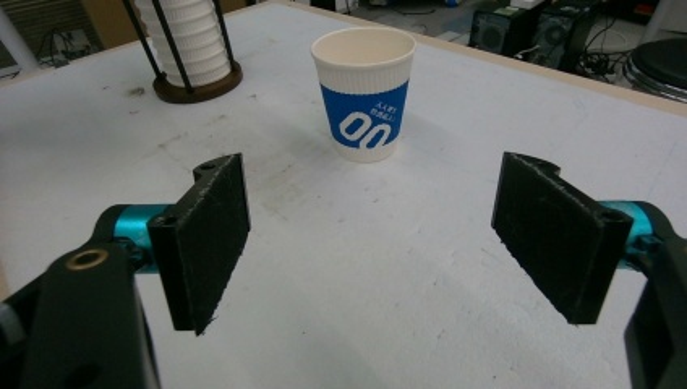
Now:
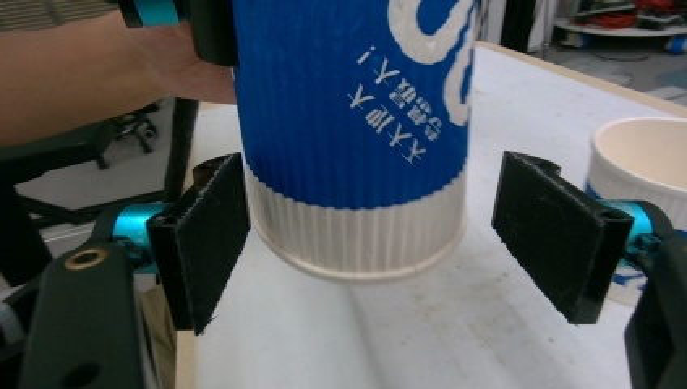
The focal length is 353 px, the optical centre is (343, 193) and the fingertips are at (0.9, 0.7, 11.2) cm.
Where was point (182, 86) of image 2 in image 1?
out of view
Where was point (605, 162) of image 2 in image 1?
[320, 61]
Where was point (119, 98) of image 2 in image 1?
out of view
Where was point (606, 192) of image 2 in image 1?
[328, 82]
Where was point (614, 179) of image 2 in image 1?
[330, 71]
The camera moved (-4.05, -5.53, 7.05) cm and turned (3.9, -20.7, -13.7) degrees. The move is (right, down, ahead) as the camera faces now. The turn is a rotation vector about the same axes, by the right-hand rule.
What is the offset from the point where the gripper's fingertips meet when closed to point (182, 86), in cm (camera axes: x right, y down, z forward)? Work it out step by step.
In image 1: out of view, so can't triangulate
Depth ≈ 22.3 cm
Right of the camera = (x - centre x) · depth / focal length = (182 - 343) · 22.3 / 353 = -10.2 cm
Down from the camera = (y - centre y) · depth / focal length = (86 - 193) · 22.3 / 353 = -6.8 cm
From the fingertips = (right, down, depth) - fingertips = (-10.2, -6.8, 22.3) - (0.9, 0.7, 11.2) = (-11.1, -7.5, 11.1) cm
Is that point where the fingertips would close? no
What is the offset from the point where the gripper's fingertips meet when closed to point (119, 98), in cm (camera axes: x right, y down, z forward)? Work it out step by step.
In image 1: out of view, so can't triangulate
Depth ≈ 24.6 cm
Right of the camera ≈ -15.8 cm
Down from the camera ≈ -6.7 cm
From the fingertips = (right, down, depth) - fingertips = (-15.8, -6.7, 24.6) - (0.9, 0.7, 11.2) = (-16.7, -7.4, 13.4) cm
Is that point where the fingertips would close? no
